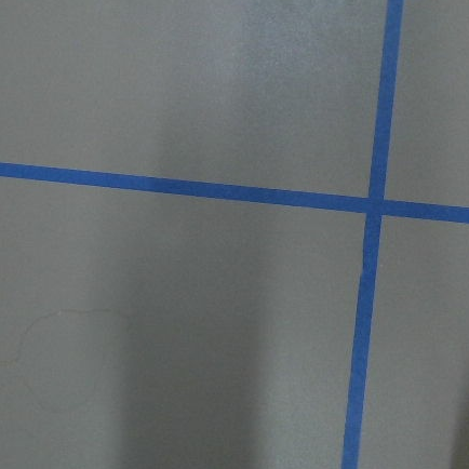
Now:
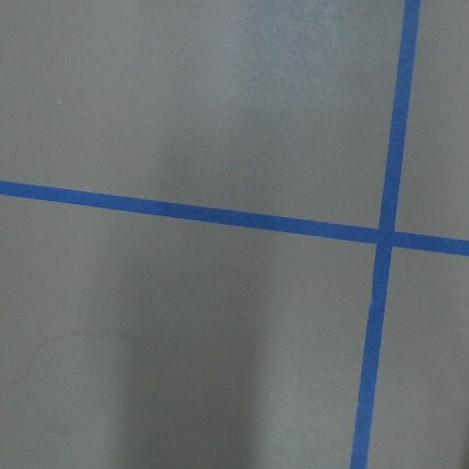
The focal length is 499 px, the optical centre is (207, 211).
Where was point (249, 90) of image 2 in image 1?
[234, 62]
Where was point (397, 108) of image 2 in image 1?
[384, 76]
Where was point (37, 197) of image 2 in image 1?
[25, 176]
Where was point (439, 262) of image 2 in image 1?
[429, 229]
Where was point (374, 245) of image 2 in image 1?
[364, 214]
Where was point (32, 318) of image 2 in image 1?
[24, 297]
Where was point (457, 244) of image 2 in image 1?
[448, 211]
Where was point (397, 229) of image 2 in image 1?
[386, 198]
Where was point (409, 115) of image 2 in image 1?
[396, 82]
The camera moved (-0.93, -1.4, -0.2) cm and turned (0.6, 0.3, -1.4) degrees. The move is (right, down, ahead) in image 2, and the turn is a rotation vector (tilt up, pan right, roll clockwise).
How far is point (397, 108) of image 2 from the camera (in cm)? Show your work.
Same point in image 1: (384, 76)
Lens distortion: small
Corrected for the turn = (384, 76) rotated by (-0.6, -0.3, 1.4) degrees = (384, 86)
Shift in y = 86 - 108 = -22 px
Pixels from centre = 86 - 211 = -125 px
Depth = (focal length × move down - pixels from centre × move ahead) / shift = (499 × (-1.4) - (-125) × (-0.2)) / (-22) = (-698.6 - 25) / (-22) = -723.6 / (-22) = 32.9 cm
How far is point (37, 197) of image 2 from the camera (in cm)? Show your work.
Same point in image 1: (25, 176)
Lens distortion: small
Corrected for the turn = (25, 176) rotated by (-0.6, -0.3, 1.4) degrees = (23, 177)
Shift in y = 177 - 197 = -20 px
Pixels from centre = 177 - 211 = -34 px
Depth = (focal length × move down - pixels from centre × move ahead) / shift = (499 × (-1.4) - (-34) × (-0.2)) / (-20) = (-698.6 - 6.8) / (-20) = -705.4 / (-20) = 35.3 cm
